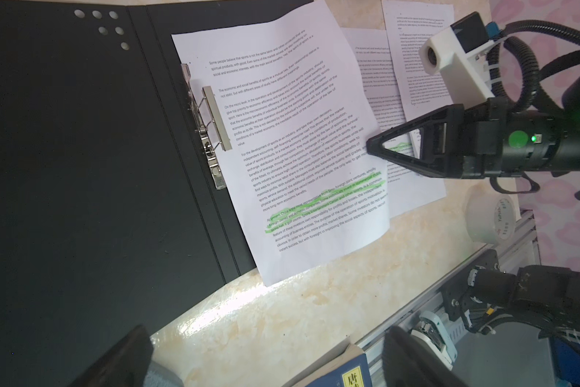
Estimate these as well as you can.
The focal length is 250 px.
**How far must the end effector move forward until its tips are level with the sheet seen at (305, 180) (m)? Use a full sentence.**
Counting only the direction the gripper points, the sheet seen at (305, 180) is ahead of the jaw tips by 0.241 m.

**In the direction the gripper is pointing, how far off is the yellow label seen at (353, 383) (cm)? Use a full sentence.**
Moving straight along its axis, the tool tip reaches the level of the yellow label seen at (353, 383) after 14.2 cm.

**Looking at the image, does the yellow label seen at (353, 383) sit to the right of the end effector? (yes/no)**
Yes.

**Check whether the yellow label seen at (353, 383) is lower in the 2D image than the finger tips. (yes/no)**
Yes.

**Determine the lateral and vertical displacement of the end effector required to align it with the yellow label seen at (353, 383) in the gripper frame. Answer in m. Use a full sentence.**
To line the gripper up with the yellow label seen at (353, 383) in its own frame, it should move 0.129 m right and 0.291 m down.

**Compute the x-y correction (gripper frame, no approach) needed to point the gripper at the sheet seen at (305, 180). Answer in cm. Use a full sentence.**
The alignment correction needed for the sheet seen at (305, 180) in the gripper's frame is 5.6 cm right and 3.8 cm down.

